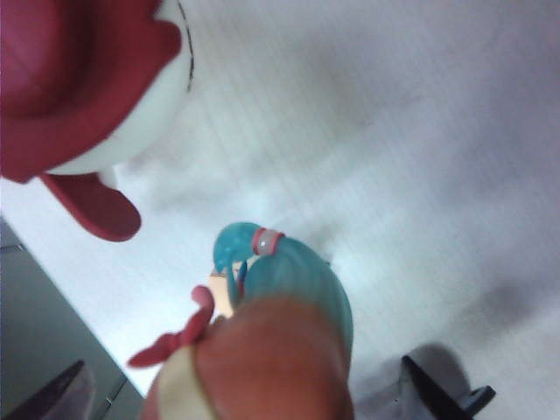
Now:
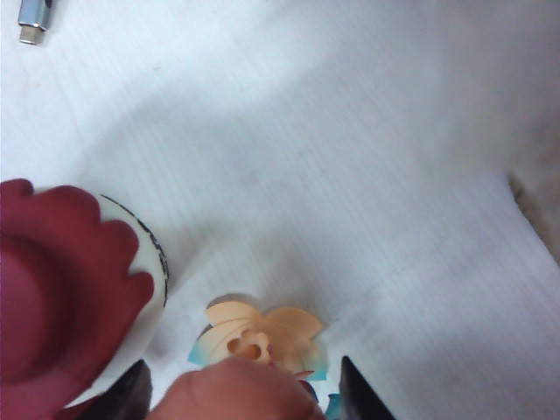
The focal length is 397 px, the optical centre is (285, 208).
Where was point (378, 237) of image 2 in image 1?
[423, 30]
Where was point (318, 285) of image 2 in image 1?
[351, 86]
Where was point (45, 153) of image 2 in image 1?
out of view
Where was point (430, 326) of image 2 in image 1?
[471, 131]
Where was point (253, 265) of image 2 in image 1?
[279, 63]
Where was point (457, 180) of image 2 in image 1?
out of view
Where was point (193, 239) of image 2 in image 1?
[212, 32]
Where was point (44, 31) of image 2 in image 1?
out of view
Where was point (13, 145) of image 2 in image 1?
out of view
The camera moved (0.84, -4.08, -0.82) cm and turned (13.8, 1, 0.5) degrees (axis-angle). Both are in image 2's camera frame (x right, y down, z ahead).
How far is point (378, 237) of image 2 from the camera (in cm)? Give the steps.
Same point in image 1: (423, 30)
Lens distortion: small
Corrected for the turn = (423, 30) rotated by (-13.8, -1, -0.5) degrees = (405, 135)
Disparity in y = 135 - 237 = -102 px
Pixels from centre = 135 - 208 = -73 px
Depth = (focal length * move down - pixels from centre * move ahead) / disparity = (397 * (-4.08) - (-73) * (-0.82)) / (-102) = (-1619.76 - 59.86) / (-102) = -1679.62 / (-102) = 16.5 cm
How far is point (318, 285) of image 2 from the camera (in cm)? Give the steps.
Same point in image 1: (351, 86)
Lens distortion: small
Corrected for the turn = (351, 86) rotated by (-13.8, -1, -0.5) degrees = (341, 185)
Disparity in y = 185 - 285 = -100 px
Pixels from centre = 185 - 208 = -23 px
Depth = (focal length * move down - pixels from centre * move ahead) / disparity = (397 * (-4.08) - (-23) * (-0.82)) / (-100) = (-1619.76 - 18.86) / (-100) = -1638.62 / (-100) = 16.4 cm
